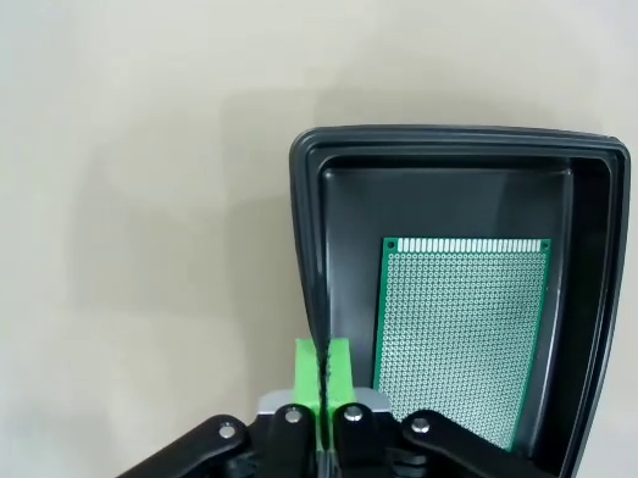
Question: How far does pixel (x=239, y=181) lie from the point of view of this shot?
Options: 18 cm | 12 cm
Answer: 18 cm

Question: How far does pixel (x=53, y=265) lie from the point of view of this shot?
Options: 11 cm | 18 cm
Answer: 18 cm

Question: How far does pixel (x=470, y=460) lie from the point of view of this shot?
Options: 9 cm | 13 cm | 6 cm
Answer: 9 cm

Question: How far does pixel (x=284, y=181) lie from the point of view of this shot?
Options: 18 cm | 6 cm | 11 cm
Answer: 18 cm

Question: How far does pixel (x=170, y=51) lie from the point of view of this shot?
Options: 17 cm | 32 cm | 9 cm | 63 cm
Answer: 17 cm

Question: How far does pixel (x=151, y=127) lie from the point of view of this shot?
Options: 9 cm | 4 cm | 34 cm | 17 cm
Answer: 17 cm

